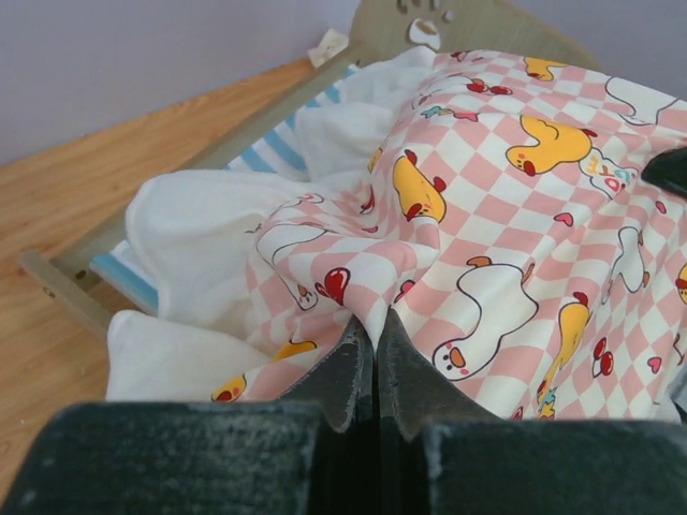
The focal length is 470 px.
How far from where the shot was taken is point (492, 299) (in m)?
0.165

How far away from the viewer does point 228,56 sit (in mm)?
694

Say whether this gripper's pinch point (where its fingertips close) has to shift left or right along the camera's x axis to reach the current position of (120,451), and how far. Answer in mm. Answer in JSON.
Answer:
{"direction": "left", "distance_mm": 26}

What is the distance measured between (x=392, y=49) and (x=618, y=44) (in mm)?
315

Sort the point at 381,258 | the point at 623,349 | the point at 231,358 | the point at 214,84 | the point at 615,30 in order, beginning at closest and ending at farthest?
the point at 381,258 < the point at 231,358 < the point at 623,349 < the point at 615,30 < the point at 214,84

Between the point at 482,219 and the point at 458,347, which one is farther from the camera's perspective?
the point at 482,219

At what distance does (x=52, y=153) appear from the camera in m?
0.622

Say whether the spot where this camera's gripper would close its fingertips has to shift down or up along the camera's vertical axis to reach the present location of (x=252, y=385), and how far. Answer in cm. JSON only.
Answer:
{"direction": "down", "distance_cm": 2.2}

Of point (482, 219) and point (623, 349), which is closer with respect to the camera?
point (482, 219)

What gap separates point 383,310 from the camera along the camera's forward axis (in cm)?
12.8

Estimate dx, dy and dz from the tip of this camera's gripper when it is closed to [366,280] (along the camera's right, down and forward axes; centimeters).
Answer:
(-0.4, -1.2, -1.3)

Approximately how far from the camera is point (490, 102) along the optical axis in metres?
0.240

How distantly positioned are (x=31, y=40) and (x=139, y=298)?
1.036ft

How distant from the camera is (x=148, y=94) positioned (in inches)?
25.96

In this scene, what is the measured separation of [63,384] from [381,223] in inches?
17.18

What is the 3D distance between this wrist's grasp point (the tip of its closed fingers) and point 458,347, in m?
0.031

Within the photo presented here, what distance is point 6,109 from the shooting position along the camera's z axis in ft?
1.828

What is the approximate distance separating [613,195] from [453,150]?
86mm

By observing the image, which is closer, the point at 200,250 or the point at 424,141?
the point at 424,141

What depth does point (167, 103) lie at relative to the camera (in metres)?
0.688

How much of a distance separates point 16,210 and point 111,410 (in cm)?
65.5

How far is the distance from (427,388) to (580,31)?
0.735m

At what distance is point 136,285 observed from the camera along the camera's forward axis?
17.48 inches

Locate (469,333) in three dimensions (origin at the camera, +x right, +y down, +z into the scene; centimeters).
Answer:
(4.4, 2.6, 15.7)

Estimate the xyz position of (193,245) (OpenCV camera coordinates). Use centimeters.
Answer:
(-7.5, -0.6, 24.0)

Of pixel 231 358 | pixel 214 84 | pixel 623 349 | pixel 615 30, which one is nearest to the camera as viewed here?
pixel 231 358

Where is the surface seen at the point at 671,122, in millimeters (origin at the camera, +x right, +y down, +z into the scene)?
(193, -79, 256)
